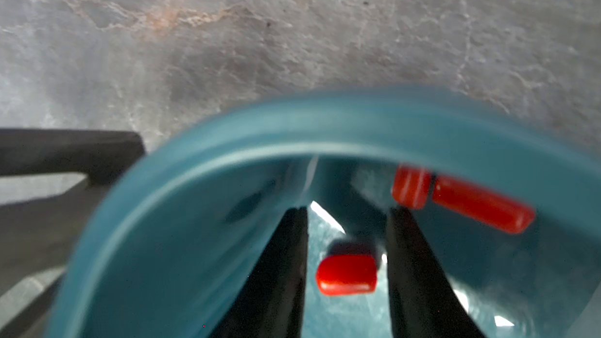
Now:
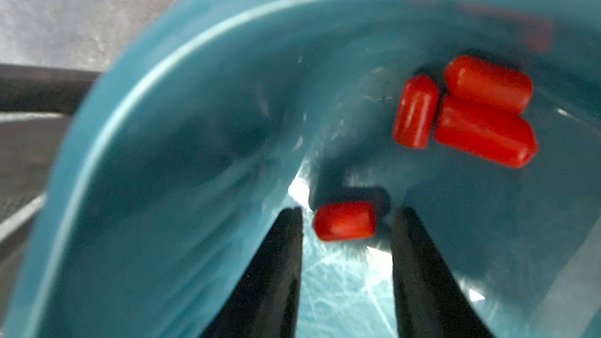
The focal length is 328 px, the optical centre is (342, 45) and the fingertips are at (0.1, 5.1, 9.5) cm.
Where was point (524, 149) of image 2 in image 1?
[521, 216]
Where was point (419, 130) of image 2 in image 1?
[416, 193]
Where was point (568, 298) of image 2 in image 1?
out of view
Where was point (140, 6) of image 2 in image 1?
[155, 57]
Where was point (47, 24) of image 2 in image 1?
[72, 71]
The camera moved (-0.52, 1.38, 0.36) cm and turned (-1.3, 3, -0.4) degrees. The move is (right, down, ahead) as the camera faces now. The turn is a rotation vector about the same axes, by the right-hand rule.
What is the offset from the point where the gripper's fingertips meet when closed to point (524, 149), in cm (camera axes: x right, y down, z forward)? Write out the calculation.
In image 1: (521, 216)
Lens distortion: small, but non-square pixels can throw off triangulation
Depth by eye ~ 8.1 cm
Right of the camera ~ 4.5 cm
Down from the camera ~ 2.4 cm
From the fingertips = (right, down, depth) - fingertips = (4.5, 2.4, 8.1) - (0.1, 5.1, 9.5) = (4.4, -2.7, -1.4) cm
Is that point where the fingertips would close? no
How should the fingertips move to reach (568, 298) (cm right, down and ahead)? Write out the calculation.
In image 1: out of view, so can't triangulate
Depth by eye ~ 8.9 cm
Right of the camera ~ 6.2 cm
Down from the camera ~ 6.5 cm
From the fingertips = (right, down, depth) - fingertips = (6.2, 6.5, 8.9) - (0.1, 5.1, 9.5) = (6.1, 1.4, -0.6) cm
Is that point where the fingertips would close? no
